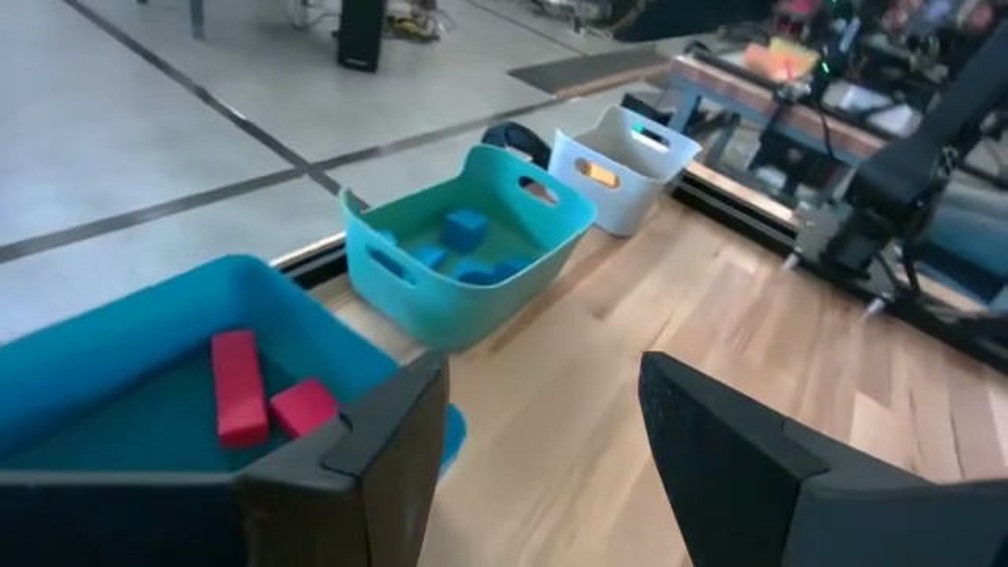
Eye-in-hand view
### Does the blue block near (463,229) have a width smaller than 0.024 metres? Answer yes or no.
No

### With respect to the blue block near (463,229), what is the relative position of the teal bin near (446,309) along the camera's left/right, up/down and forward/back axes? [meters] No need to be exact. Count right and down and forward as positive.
(0.00, 0.07, -0.12)

